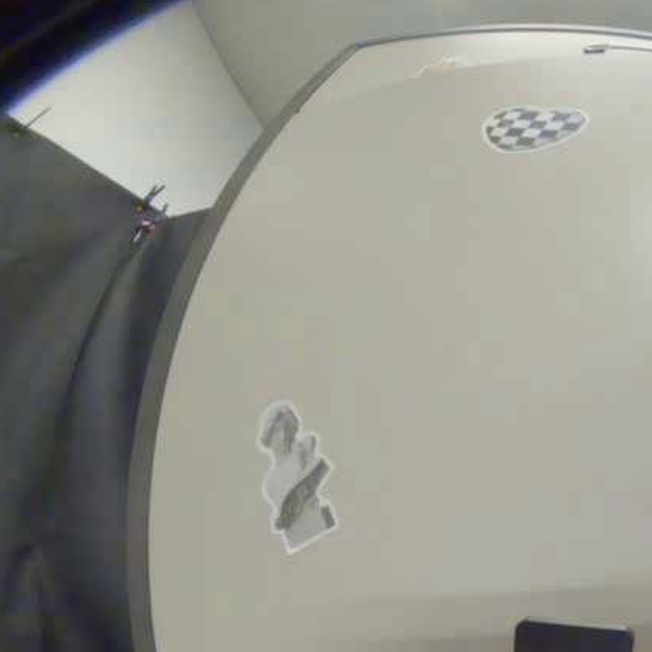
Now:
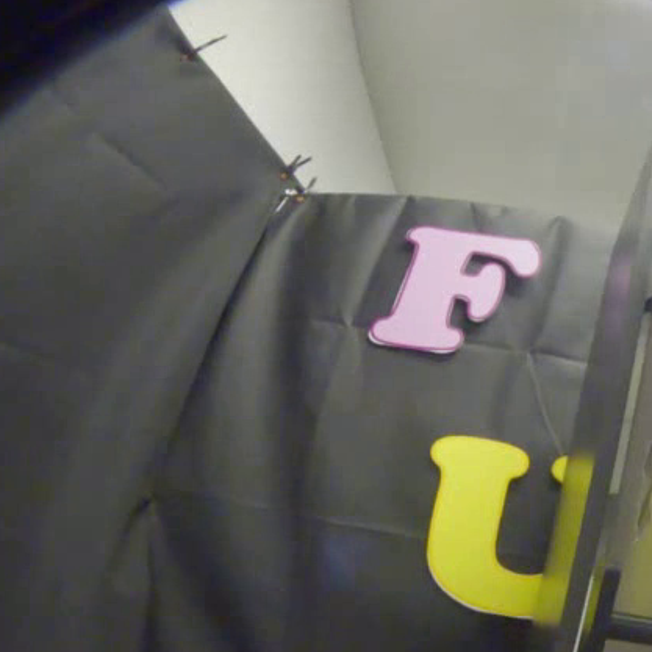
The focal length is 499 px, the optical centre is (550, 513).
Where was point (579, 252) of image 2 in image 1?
hidden
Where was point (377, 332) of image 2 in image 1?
hidden
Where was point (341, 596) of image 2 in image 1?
hidden
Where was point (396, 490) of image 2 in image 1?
hidden
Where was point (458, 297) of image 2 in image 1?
hidden
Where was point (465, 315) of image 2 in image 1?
hidden
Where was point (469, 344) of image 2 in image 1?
hidden
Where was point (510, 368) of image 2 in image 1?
hidden
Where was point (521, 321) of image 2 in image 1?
hidden
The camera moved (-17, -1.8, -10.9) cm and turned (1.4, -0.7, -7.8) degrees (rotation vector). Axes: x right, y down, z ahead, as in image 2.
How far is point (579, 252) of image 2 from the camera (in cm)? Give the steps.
Match in image 1: hidden, so can't triangulate
Depth by eye ≈ 69.4 cm
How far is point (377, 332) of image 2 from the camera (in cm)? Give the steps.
Match in image 1: hidden, so can't triangulate
Depth by eye ≈ 63.6 cm
